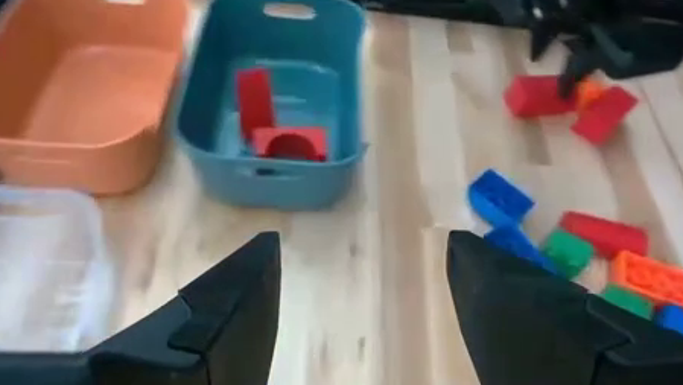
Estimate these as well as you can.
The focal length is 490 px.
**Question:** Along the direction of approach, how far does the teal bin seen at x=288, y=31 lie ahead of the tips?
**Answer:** 41.2 cm or so.

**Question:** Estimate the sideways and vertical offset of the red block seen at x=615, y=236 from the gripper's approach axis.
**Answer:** The in-plane displacement from the gripper axis to the red block seen at x=615, y=236 amounts to 22.8 cm right and 12.9 cm down.

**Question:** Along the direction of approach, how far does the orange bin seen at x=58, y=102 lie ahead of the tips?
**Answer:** 35.1 cm or so.

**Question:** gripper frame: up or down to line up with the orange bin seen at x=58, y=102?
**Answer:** To aim directly at the orange bin seen at x=58, y=102, the end effector must shift, in its own frame, down.

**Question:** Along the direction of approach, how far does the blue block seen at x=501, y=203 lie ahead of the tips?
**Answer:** 27.9 cm or so.

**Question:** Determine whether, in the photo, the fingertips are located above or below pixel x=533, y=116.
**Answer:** In the photo, the fingertips are below pixel x=533, y=116.

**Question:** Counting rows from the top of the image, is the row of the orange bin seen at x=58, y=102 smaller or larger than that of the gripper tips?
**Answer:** The row number is smaller for the orange bin seen at x=58, y=102.

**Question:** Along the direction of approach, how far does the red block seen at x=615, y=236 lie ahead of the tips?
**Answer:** 25.6 cm or so.

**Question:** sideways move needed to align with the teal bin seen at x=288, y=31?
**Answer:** For the teal bin seen at x=288, y=31: 4.1 cm left.

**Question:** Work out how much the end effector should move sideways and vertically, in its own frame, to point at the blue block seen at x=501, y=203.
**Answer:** In the tool frame, pointing the fingers straight at the blue block seen at x=501, y=203 calls for a shift of 14.1 cm right and 10.9 cm down.

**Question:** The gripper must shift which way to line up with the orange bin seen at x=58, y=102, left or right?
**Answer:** For the orange bin seen at x=58, y=102, it's left.

